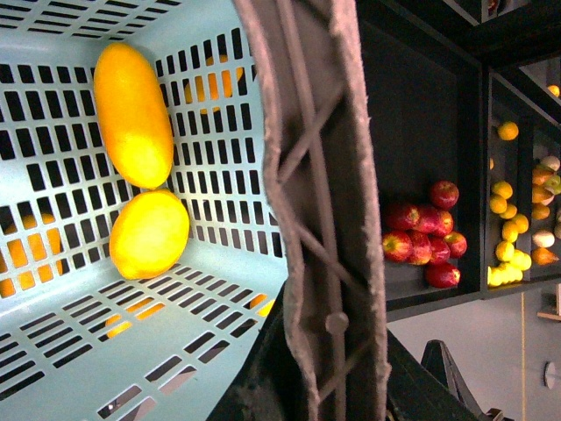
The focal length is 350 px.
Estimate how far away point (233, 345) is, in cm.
21.9
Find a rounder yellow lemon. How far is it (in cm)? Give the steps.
Location: (149, 231)
Endpoints: (115, 265), (183, 205)
Size in pixels = √((183 − 115)² + (265 − 205)²) = 91 px
Physical size ≈ 7.3 cm
Depth = focal length × physical size / size in pixels = 350 × 7.3 / 91 = 28.1 cm
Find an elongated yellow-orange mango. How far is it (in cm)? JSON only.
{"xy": [132, 114], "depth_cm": 25.6}
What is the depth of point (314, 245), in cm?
6.7
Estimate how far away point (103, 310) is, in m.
0.311
